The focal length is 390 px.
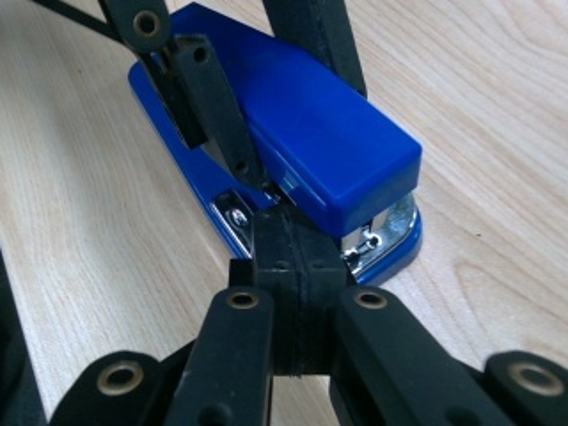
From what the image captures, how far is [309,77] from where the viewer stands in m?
0.09

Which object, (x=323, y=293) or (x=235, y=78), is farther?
(x=235, y=78)

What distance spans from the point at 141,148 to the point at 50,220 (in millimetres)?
45

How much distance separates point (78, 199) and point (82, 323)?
1.97 inches

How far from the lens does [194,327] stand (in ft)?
0.40

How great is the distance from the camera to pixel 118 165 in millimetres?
152

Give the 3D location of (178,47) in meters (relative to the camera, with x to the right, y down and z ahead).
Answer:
(-0.022, -0.034, 0.077)

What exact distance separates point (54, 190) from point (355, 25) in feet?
0.49

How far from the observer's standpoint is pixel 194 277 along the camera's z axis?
12.8 centimetres

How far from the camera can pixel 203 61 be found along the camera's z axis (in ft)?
0.26

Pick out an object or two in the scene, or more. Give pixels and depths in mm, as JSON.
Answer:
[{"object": "blue stapler", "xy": [318, 134], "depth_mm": 83}]

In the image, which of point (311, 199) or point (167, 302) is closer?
point (311, 199)

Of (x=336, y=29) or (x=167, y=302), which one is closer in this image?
(x=336, y=29)

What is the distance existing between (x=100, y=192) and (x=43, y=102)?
6.5cm

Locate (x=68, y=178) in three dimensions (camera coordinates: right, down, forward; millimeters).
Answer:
(-89, -14, 151)

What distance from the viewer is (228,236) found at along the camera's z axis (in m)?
0.12

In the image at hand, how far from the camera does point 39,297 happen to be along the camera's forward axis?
0.13 metres

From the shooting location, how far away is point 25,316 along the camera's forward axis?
0.12 meters
